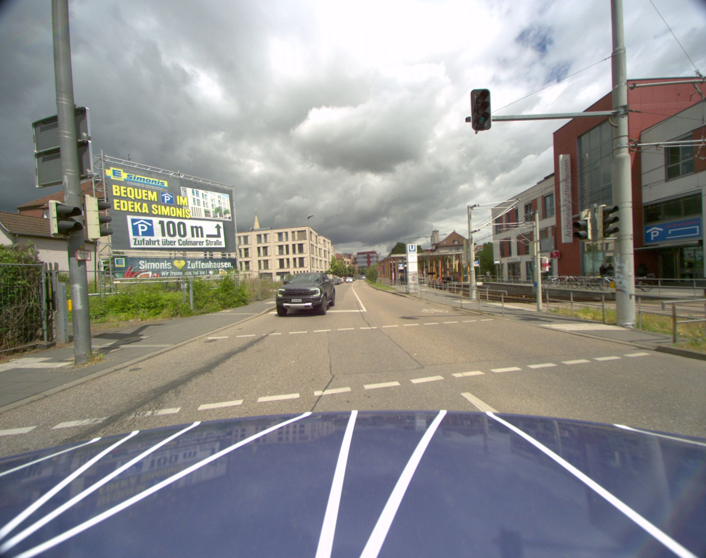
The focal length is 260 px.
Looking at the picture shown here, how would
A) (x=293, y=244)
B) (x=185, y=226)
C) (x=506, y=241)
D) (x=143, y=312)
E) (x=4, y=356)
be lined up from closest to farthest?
1. (x=4, y=356)
2. (x=143, y=312)
3. (x=185, y=226)
4. (x=506, y=241)
5. (x=293, y=244)

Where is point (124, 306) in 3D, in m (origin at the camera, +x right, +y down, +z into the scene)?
(-9.71, 1.18, 11.21)

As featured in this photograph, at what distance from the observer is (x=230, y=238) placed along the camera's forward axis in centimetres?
1666

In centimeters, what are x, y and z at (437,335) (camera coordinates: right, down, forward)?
(238, 159, 735)

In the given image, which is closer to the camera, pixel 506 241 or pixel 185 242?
pixel 185 242

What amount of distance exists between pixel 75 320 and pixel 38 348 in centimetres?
292

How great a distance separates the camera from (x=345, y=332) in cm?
805

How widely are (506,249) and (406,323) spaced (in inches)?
1538

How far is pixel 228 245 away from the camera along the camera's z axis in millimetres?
16503

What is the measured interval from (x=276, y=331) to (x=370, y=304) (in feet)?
26.9

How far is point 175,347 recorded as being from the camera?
6572 mm

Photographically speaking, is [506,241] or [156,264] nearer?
[156,264]

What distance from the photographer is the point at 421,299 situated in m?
17.9

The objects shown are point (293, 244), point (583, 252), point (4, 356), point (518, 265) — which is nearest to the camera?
point (4, 356)

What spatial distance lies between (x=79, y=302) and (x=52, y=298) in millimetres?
2846

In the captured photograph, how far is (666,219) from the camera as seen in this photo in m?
19.3

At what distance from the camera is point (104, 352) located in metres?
6.31

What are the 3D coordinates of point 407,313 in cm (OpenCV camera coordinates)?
(242, 155, 1163)

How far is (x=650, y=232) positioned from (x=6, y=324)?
113 feet

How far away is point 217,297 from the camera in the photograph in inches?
514

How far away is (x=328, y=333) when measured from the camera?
7.89 metres

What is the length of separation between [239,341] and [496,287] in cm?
3097

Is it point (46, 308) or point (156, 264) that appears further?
point (156, 264)
